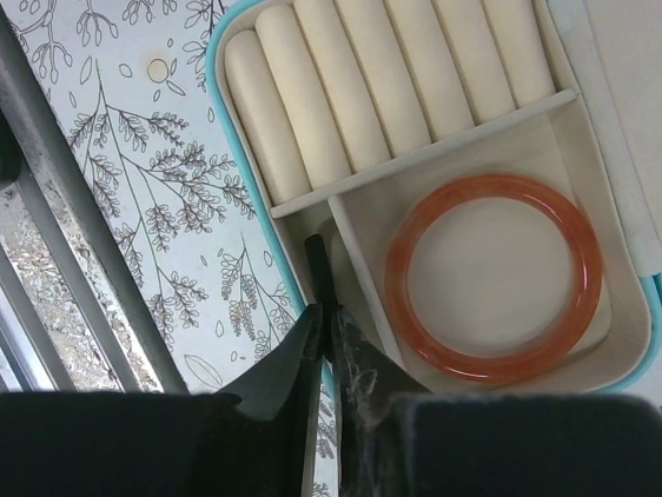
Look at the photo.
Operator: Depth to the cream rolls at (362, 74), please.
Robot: The depth is 147 millimetres.
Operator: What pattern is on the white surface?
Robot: It has a printed pattern of thin dark branches and leaves.
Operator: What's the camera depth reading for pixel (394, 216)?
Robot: Its depth is about 166 millimetres.
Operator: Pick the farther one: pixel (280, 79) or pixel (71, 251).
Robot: That would be pixel (71, 251).
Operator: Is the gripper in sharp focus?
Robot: The gripper looks dark and a little soft, but its shape is clear.
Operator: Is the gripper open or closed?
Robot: The gripper is closed, or nearly so, with its fingertips together around a thin dark object.
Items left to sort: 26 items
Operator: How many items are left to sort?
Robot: There are 26 items left to sort.
